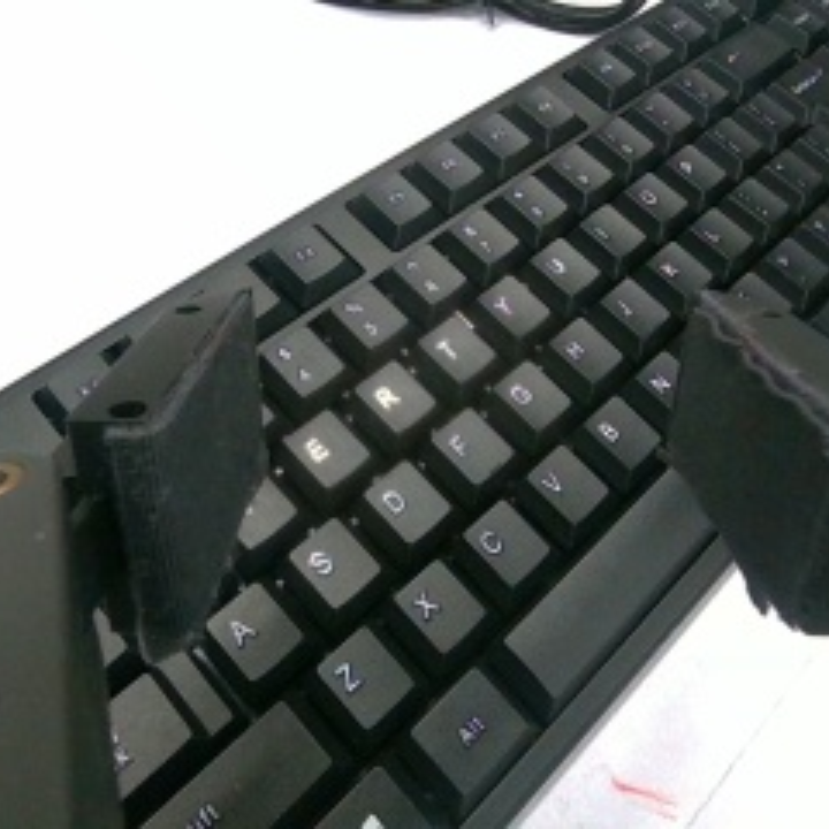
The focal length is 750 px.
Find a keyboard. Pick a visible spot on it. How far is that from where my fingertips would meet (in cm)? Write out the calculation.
Where the fingertips would meet: at (451, 382), depth ≈ 10.8 cm
Keyboard: at (796, 153), depth ≈ 21.6 cm
Ahead = object depth − fingertip depth = 21.6 − 10.8 = 10.8 cm
Right of the fingertips ≈ 10.5 cm
Down from the fingertips ≈ -7.1 cm
Distance = √(ahead² + right² + down²) = √(10.8² + 10.5² + (-7.1)²) = 16.7 cm
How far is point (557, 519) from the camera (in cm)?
15.3
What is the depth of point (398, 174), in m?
0.190
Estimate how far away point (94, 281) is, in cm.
18.8
